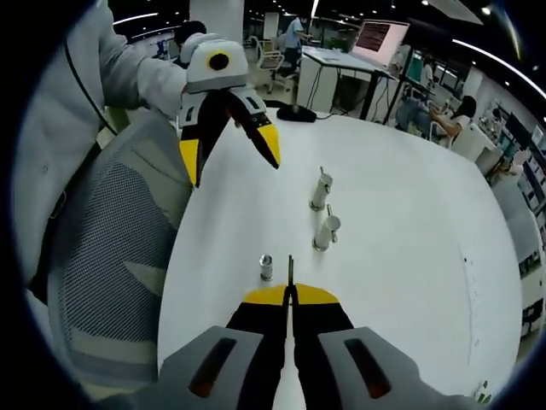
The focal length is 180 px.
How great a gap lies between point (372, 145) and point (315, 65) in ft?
5.239

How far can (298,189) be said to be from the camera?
1.031ft

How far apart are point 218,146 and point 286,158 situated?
0.518 feet

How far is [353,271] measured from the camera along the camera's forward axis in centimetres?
23.4

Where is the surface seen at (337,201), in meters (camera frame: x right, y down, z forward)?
(0.094, -0.009, 0.305)

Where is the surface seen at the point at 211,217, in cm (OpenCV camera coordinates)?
(-11.5, 1.7, 27.1)

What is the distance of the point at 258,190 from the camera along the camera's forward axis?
0.307 m

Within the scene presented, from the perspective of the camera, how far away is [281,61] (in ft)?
6.699

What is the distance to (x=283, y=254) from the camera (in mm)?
245

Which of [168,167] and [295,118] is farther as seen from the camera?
[295,118]

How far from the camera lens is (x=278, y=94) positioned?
7.737 feet

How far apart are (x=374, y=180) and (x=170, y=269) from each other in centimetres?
40.8

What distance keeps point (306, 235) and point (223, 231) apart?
0.125m

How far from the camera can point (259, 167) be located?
340 mm

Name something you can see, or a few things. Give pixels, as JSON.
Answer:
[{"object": "thin cotter pin", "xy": [290, 270]}]

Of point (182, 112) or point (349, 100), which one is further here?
point (349, 100)

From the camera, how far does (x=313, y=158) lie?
36.5 cm
